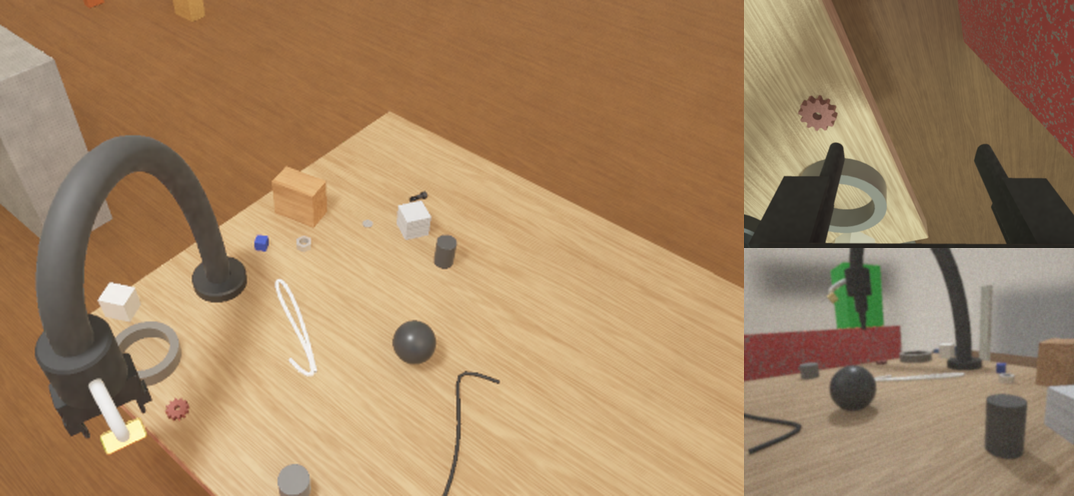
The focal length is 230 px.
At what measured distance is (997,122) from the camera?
46.64 inches

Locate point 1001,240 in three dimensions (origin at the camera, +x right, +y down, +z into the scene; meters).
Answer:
(0.690, 0.877, 1.827)

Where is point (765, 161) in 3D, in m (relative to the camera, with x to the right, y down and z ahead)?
(-0.153, 0.040, 0.239)

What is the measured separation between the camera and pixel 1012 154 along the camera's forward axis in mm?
1317

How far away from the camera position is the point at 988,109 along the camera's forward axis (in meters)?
1.135

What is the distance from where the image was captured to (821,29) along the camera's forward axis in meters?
0.170

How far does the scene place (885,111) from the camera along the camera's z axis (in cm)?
109.8

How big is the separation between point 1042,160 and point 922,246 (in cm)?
149.6

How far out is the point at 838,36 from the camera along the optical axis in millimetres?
175

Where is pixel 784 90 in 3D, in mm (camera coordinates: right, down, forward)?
(-108, -29, 195)

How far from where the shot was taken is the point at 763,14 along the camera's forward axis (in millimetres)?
160

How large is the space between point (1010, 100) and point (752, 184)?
1.092 meters

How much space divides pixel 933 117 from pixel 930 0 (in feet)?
1.651

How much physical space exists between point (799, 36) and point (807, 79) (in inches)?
1.38

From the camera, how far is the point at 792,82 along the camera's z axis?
0.626 feet

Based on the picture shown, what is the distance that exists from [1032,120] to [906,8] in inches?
31.61

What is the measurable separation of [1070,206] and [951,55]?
1374mm

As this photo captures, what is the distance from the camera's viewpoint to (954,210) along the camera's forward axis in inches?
62.07
